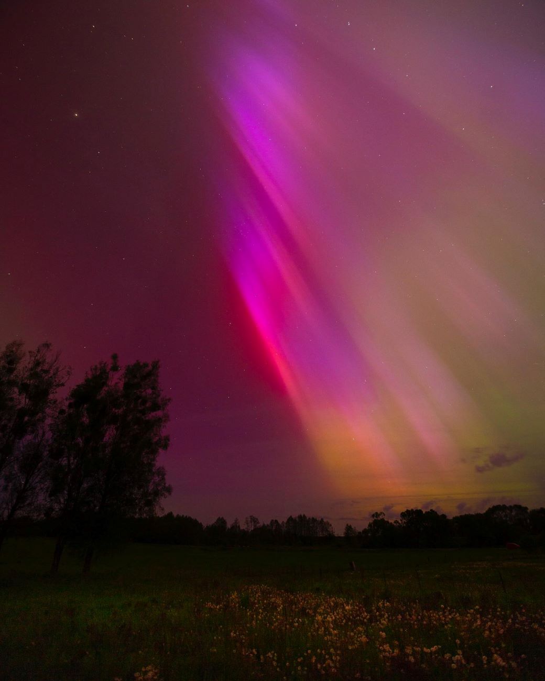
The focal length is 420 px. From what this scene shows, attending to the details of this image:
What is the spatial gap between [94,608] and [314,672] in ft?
38.4

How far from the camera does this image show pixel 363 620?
496 inches

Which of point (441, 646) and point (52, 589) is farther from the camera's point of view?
point (52, 589)

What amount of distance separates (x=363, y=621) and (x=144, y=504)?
2842cm

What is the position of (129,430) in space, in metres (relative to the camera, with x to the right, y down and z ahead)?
(-13.07, 8.22, 38.75)

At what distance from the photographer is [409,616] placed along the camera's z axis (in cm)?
1327

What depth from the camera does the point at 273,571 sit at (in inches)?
1774

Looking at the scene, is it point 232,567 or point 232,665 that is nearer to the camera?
point 232,665

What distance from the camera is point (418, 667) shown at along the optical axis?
856cm

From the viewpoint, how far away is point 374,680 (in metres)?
7.92

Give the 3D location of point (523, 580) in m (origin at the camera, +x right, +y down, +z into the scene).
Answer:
(18.14, 17.31, 30.58)

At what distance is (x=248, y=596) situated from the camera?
18.2m

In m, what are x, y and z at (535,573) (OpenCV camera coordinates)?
(23.42, 20.76, 37.66)

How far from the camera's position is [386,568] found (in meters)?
52.1

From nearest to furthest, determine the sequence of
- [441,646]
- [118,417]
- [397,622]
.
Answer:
1. [441,646]
2. [397,622]
3. [118,417]

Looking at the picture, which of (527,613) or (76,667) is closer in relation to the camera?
(76,667)

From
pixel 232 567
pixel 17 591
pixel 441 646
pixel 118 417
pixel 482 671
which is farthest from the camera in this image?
pixel 232 567

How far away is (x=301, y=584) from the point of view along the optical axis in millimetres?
25109

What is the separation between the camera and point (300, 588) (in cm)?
2253

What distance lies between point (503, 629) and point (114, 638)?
993cm

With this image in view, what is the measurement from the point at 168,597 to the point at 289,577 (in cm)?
1662

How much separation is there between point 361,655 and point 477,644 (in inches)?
124

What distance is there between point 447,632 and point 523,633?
1814 millimetres
